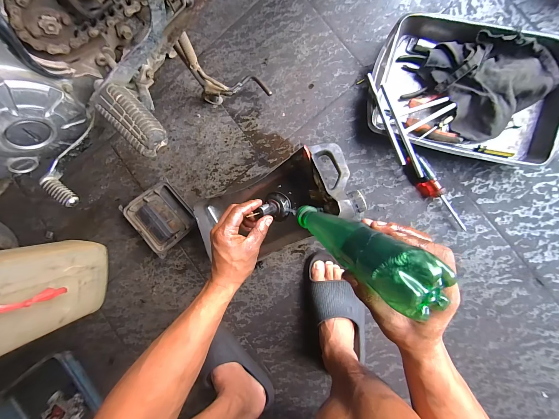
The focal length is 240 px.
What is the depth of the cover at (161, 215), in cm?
58.1
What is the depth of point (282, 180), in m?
0.47
